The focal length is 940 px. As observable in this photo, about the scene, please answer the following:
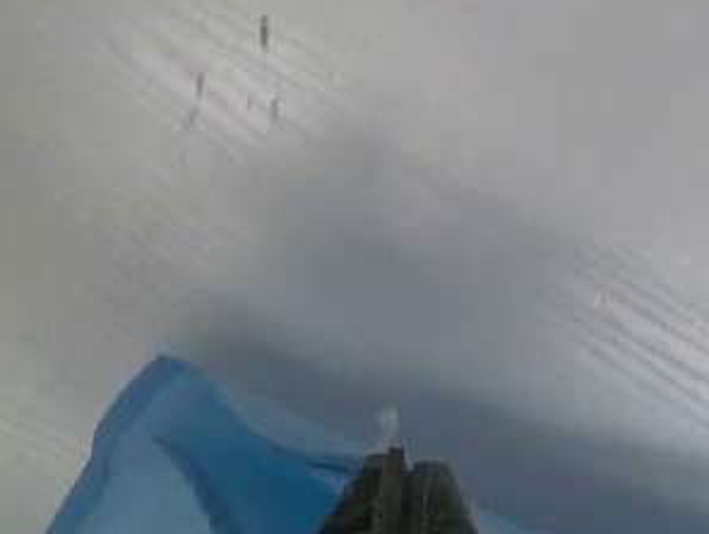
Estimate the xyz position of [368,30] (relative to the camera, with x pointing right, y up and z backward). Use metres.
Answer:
(0.005, 0.063, -0.260)

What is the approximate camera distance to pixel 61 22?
25.9 cm

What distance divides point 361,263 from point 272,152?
3.8 cm

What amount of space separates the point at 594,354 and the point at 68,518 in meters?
0.16

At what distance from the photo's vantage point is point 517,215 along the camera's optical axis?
265mm

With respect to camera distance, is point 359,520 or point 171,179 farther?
point 171,179

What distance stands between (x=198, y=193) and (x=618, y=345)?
0.13 metres

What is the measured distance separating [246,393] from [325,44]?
9.7cm

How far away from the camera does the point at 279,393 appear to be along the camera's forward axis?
0.872 feet

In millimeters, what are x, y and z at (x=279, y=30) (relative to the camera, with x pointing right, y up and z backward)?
(-19, 62, -260)

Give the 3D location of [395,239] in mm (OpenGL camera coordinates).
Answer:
(12, 7, -265)

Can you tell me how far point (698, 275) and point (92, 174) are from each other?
0.17 meters

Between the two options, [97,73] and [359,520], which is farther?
[97,73]

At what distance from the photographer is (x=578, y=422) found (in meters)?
0.27

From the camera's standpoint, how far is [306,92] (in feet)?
0.86

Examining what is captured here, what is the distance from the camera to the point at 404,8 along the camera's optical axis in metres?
0.26

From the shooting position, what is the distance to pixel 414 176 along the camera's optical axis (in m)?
0.26

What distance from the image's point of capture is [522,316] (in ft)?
0.88

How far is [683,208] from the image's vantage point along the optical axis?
0.870 ft

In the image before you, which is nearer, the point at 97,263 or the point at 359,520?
the point at 359,520

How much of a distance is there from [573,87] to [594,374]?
81mm
